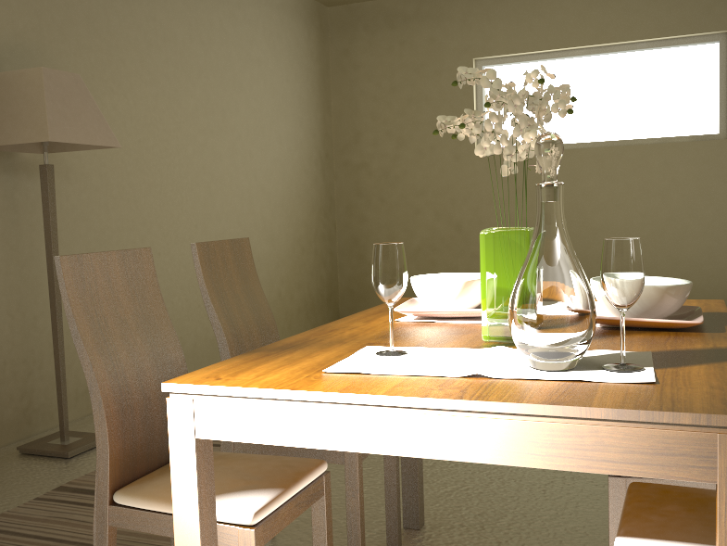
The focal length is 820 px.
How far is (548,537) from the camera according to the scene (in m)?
2.72

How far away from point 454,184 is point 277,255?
1813mm

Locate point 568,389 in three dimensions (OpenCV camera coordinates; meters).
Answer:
(0.33, 0.19, 1.36)

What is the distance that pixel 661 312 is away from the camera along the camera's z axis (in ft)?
6.39

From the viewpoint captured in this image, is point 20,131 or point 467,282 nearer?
point 467,282

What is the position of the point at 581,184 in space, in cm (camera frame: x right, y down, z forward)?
(185, -75, 707)

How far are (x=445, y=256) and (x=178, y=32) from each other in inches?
128

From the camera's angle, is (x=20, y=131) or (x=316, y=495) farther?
(x=20, y=131)

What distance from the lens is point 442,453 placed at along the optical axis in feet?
4.37

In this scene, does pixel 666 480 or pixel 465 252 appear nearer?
pixel 666 480

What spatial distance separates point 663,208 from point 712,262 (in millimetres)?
582

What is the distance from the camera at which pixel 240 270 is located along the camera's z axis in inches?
103

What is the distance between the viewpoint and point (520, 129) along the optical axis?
1788 millimetres

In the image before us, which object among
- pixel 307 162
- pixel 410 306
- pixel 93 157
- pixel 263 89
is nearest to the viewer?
pixel 410 306

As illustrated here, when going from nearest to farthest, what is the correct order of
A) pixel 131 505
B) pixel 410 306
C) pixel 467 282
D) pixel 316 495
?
pixel 131 505
pixel 316 495
pixel 467 282
pixel 410 306

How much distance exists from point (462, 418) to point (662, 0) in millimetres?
6336

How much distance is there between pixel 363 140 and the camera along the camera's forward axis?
304 inches

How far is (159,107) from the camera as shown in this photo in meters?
5.20

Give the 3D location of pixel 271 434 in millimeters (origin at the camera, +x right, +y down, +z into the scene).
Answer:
(-162, 285, 1442)

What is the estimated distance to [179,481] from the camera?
152cm

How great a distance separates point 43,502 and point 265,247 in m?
3.59

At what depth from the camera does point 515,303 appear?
1.49 metres

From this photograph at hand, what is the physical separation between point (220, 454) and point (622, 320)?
1.11 metres
